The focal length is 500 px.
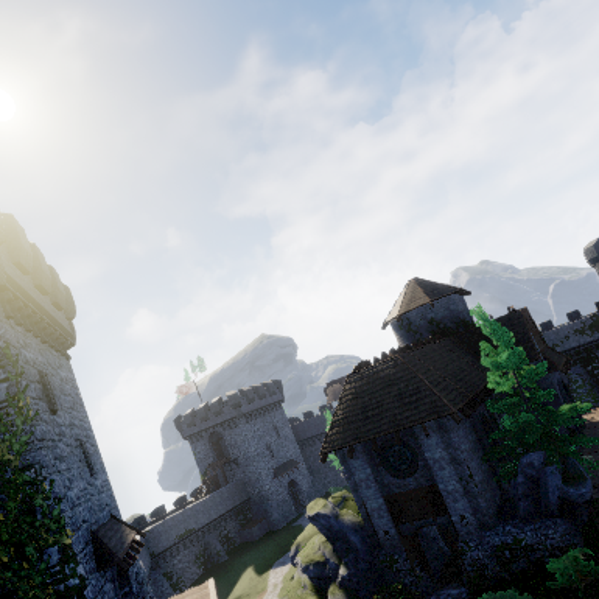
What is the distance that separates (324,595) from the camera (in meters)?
23.9

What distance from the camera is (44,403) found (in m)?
16.2

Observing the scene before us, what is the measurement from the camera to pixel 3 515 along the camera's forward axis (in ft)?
43.2

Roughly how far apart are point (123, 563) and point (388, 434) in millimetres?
13074

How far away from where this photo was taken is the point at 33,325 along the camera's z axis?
18.4 meters

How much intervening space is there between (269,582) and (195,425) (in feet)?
89.0

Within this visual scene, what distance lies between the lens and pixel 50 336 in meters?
20.6

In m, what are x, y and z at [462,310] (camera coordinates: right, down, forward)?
(11.26, 0.97, 35.28)

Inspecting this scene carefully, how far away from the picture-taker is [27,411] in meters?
14.1

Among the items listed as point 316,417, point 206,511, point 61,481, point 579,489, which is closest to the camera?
point 61,481

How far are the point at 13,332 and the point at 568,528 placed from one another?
71.5ft

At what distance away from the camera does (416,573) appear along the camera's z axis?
72.5 feet

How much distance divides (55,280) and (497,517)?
882 inches

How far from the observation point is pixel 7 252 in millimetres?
16826

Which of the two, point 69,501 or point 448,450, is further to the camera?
point 448,450

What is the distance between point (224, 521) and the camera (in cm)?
5553

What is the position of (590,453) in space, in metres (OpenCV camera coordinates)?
(16.43, 8.88, 28.39)

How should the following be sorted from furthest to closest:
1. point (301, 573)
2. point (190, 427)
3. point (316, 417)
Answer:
point (316, 417) → point (190, 427) → point (301, 573)

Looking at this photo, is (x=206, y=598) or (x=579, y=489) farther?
(x=206, y=598)

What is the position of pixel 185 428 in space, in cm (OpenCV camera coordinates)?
(-1521, 1746, 6433)

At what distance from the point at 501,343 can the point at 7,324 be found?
20.4 m

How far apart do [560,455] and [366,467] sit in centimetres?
875

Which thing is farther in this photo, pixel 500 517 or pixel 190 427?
pixel 190 427
